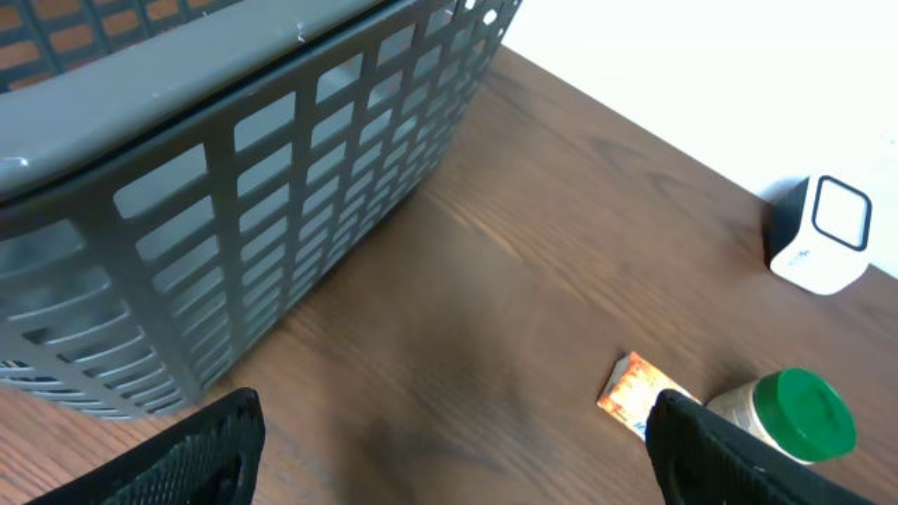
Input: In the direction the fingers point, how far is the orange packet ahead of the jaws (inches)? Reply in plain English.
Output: Around 8.4 inches forward.
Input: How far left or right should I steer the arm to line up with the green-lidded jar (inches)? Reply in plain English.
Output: Probably 9.6 inches to the right.
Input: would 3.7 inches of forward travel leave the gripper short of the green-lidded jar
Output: yes
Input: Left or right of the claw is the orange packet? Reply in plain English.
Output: The answer is right.
